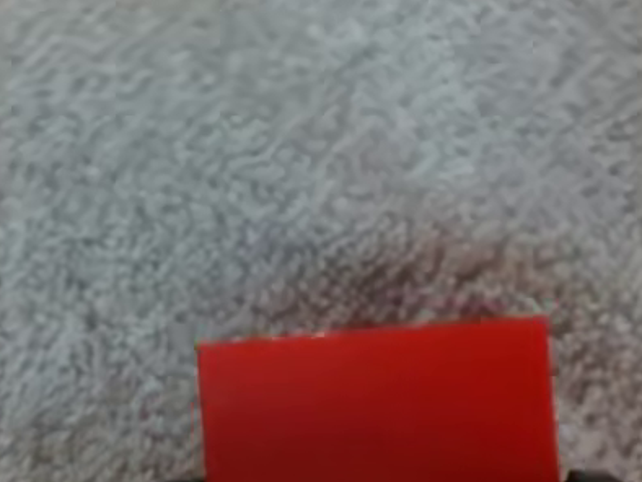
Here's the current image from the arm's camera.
Say the depth of the point at (320, 230). Use centimetres. Roughly 13.4 centimeters from the viewpoint.
I'm wondering how far the point at (96, 424) is from the point at (105, 217). Use centimetres. Close to 2.8 centimeters.
I need to know: is the point at (489, 85) over 7 centimeters from the camera? yes
For the point at (204, 368) and the point at (105, 217), which is farther from the camera? My answer is the point at (105, 217).
How far away does the point at (96, 424) sit from the point where this was shot? Use centimetres. The depth is 13.5 centimeters.
Estimate how far from the lens the point at (302, 178) is. Use centimetres. About 13.5 centimeters from the camera.
